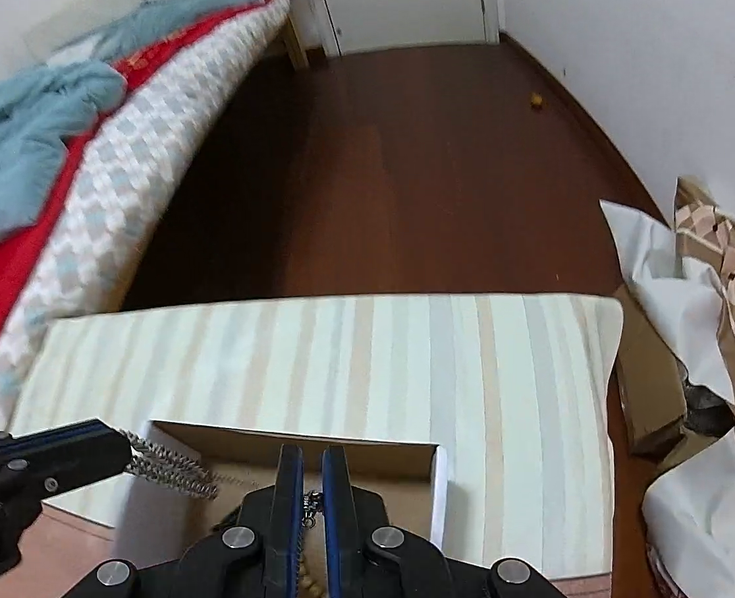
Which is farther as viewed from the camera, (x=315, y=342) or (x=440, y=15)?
(x=440, y=15)

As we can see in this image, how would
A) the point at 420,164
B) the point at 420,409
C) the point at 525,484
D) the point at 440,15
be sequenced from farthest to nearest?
the point at 440,15 > the point at 420,164 > the point at 420,409 > the point at 525,484

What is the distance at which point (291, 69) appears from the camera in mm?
1902

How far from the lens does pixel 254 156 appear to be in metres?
1.362

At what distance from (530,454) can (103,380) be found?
37.5 cm

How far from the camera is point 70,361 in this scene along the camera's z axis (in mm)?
347

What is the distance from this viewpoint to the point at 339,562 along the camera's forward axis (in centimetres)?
7.0

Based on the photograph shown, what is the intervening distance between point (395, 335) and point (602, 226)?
0.915 metres

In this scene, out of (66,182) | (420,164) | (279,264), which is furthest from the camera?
(420,164)

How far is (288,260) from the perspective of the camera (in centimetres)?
101.0

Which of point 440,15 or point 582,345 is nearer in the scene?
point 582,345

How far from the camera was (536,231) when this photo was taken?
0.961m

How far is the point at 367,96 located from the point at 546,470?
160.5cm

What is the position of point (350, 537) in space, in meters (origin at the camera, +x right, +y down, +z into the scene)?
(-0.003, 0.051, 0.077)

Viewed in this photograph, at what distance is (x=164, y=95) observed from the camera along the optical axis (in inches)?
28.13

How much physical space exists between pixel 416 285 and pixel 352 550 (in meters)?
0.844

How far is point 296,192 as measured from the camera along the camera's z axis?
1178 millimetres

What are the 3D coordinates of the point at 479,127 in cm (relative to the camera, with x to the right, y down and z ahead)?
(39.5, -59.4, 128.1)

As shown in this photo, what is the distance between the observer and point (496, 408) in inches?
10.49

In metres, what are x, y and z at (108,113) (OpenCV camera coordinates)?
(-0.530, -0.424, 0.677)

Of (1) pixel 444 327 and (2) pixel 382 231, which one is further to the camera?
(2) pixel 382 231

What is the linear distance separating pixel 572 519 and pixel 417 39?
225.5cm

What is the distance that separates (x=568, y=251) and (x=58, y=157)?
3.587 ft
